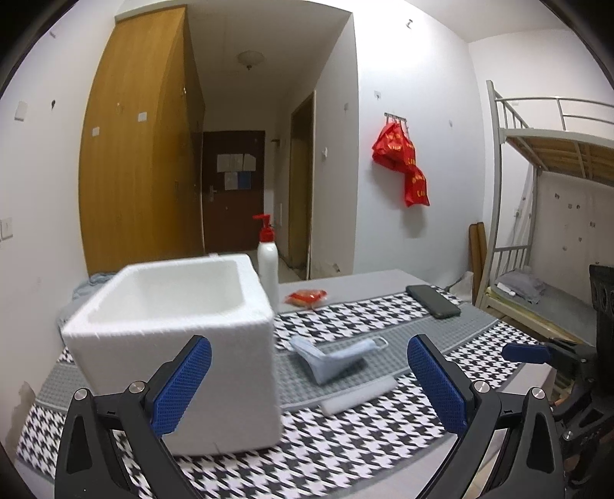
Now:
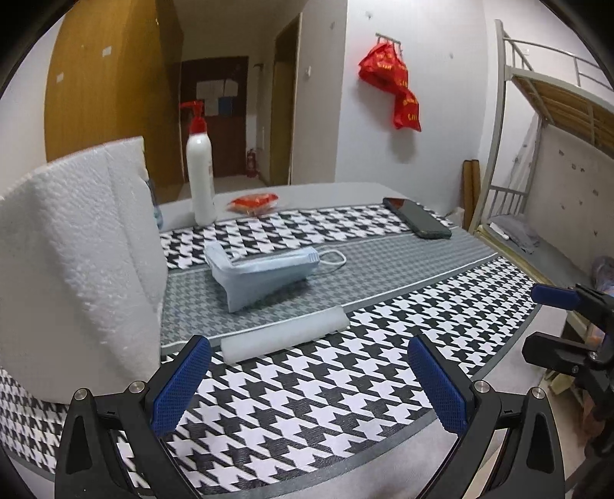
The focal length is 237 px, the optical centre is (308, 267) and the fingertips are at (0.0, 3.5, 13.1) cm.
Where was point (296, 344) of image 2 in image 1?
[368, 400]
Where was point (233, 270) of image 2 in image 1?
[326, 358]
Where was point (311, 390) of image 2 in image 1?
[381, 425]
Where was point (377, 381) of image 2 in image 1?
[419, 416]
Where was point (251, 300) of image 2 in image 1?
[332, 375]
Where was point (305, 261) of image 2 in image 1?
[367, 348]
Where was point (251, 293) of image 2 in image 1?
[333, 371]
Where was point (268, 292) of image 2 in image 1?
[341, 370]
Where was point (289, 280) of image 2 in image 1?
[354, 361]
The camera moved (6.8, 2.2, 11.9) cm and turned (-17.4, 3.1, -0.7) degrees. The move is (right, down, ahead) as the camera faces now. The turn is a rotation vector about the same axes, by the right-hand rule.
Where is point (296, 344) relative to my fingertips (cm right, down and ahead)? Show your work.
Same point in image 1: (368, 400)
Lens distortion: too large to triangulate
Depth by eye ~ 18.6 cm
Right of the camera ~ -1.0 cm
Down from the camera ~ 6.3 cm
Offset = (right, down, depth) - fingertips = (-1.0, 6.3, 18.6) - (0.0, 3.5, 13.1) = (-1.0, 2.8, 5.5) cm
Between the fingers? no
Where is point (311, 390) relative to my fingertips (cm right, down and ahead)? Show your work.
Same point in image 1: (381, 425)
Lens distortion: too large to triangulate
Depth by eye ~ 15.2 cm
Right of the camera ~ 0.2 cm
Down from the camera ~ 8.8 cm
Offset = (right, down, depth) - fingertips = (0.2, 8.8, 15.2) - (0.0, 3.5, 13.1) = (0.2, 5.3, 2.1) cm
Between the fingers? no
